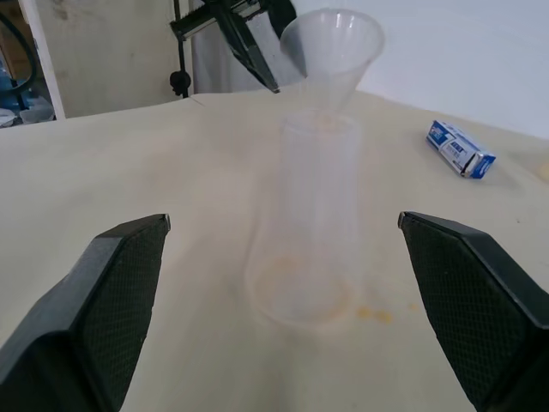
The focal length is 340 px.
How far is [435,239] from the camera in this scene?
8.2 centimetres

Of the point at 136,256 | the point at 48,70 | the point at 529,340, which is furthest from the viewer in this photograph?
the point at 48,70

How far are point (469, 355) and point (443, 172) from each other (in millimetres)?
450

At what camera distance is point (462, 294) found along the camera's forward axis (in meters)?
0.071

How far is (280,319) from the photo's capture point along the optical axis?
232 millimetres

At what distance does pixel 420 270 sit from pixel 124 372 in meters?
0.075

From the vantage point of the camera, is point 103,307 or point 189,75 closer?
point 103,307

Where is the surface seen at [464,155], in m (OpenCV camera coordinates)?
(0.263, -0.068, 0.454)

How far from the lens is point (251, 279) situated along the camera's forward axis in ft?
0.865

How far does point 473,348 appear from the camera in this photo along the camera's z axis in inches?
2.68

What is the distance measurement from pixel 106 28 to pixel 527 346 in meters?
1.099

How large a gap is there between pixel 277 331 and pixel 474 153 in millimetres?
372

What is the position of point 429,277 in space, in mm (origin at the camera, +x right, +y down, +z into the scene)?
(40, 18, 85)

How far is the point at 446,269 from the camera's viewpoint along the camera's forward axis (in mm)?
77

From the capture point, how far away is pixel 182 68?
0.993m

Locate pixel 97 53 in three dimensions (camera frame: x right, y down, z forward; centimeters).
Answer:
(-46.9, -41.6, 91.7)

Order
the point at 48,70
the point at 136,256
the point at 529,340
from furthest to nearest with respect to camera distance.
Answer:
the point at 48,70, the point at 136,256, the point at 529,340

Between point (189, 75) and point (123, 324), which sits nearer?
point (123, 324)

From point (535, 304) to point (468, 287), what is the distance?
12mm

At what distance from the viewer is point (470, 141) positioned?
1.566 ft

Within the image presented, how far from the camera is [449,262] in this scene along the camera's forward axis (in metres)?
0.076
